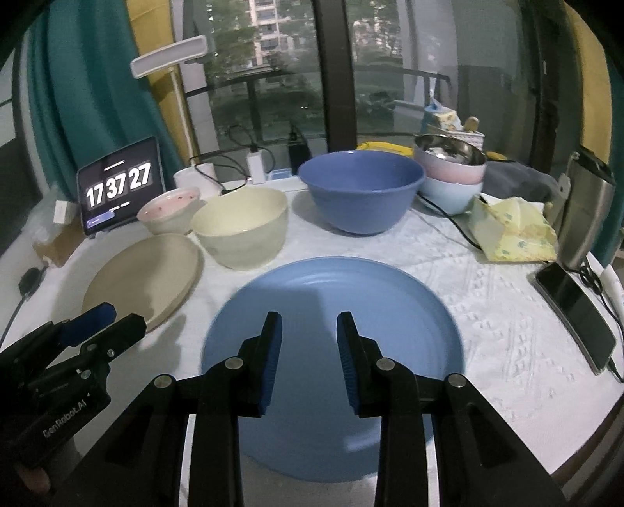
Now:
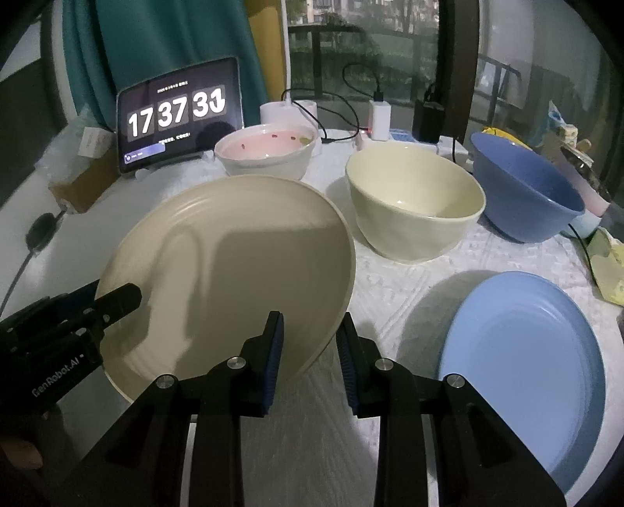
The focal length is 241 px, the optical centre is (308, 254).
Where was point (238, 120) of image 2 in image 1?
[161, 188]
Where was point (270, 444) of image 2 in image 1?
[147, 376]
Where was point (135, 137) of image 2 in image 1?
[92, 206]
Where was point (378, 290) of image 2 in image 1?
[220, 289]
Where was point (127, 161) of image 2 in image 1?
[89, 226]
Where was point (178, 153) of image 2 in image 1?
[123, 218]
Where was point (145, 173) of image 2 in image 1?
[102, 234]
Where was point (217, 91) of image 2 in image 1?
[144, 166]
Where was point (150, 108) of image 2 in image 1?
[101, 183]
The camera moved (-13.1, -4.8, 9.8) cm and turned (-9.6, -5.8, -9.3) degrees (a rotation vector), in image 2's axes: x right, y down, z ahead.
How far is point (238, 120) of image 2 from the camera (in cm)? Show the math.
Match in image 1: (161, 188)
Lens distortion: too large to triangulate
Depth by eye ≈ 34.0 cm
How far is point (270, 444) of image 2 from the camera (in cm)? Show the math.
Match in image 1: (147, 376)
Lens distortion: too large to triangulate
Depth by eye ≈ 10.6 cm
